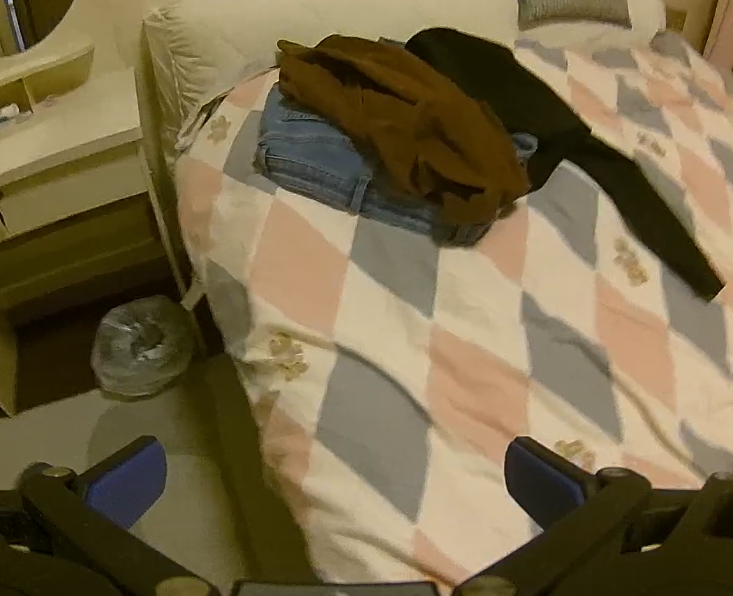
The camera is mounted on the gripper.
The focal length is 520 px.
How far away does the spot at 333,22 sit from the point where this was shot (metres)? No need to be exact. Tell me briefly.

From the viewpoint of this photo, the spot at 333,22 is 0.98 metres away.

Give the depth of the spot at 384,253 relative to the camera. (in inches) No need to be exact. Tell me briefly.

The spot at 384,253 lies at roughly 27 inches from the camera.

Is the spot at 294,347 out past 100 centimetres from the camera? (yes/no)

no

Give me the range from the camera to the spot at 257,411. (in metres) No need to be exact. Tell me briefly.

Measured from the camera, the spot at 257,411 is 0.62 metres away.

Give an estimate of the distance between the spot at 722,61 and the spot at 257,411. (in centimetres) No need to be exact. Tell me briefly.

The distance separating the spot at 722,61 and the spot at 257,411 is roughly 217 centimetres.

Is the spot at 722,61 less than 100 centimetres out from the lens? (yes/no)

no

